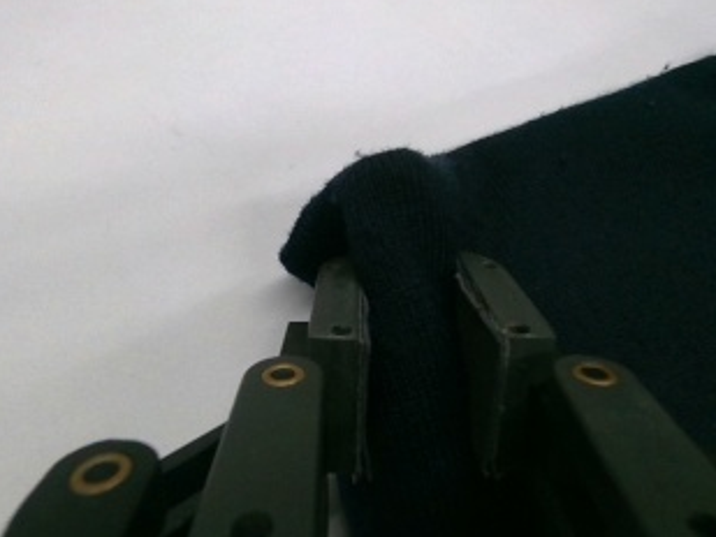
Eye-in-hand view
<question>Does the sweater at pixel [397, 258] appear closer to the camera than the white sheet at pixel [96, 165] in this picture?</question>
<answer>yes</answer>
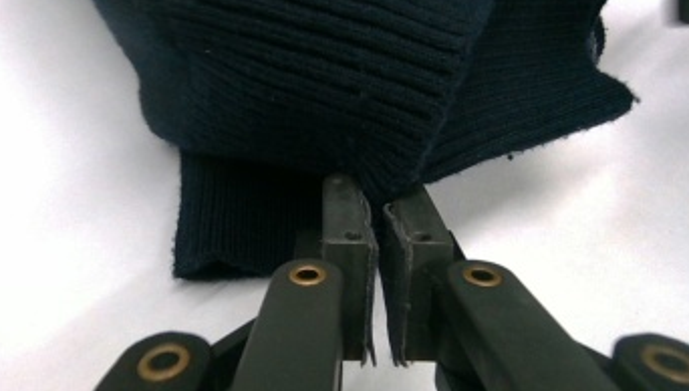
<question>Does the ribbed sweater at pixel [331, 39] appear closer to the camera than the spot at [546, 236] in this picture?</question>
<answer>yes</answer>
